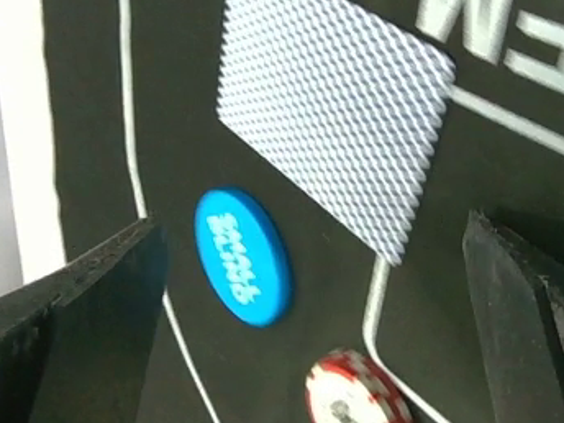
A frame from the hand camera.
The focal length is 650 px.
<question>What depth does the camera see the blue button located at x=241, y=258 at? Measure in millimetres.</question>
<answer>230 mm, roughly.</answer>
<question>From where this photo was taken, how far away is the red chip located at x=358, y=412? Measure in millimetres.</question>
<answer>Estimated at 193 mm.</answer>
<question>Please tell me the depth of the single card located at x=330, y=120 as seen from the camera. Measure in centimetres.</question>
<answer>About 17.7 cm from the camera.</answer>
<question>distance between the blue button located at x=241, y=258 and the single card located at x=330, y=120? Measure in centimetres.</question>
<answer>~7.2 cm</answer>
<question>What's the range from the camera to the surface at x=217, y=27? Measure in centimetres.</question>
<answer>20.8 cm from the camera.</answer>
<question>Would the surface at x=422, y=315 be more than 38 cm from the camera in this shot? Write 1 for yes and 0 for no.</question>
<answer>0</answer>
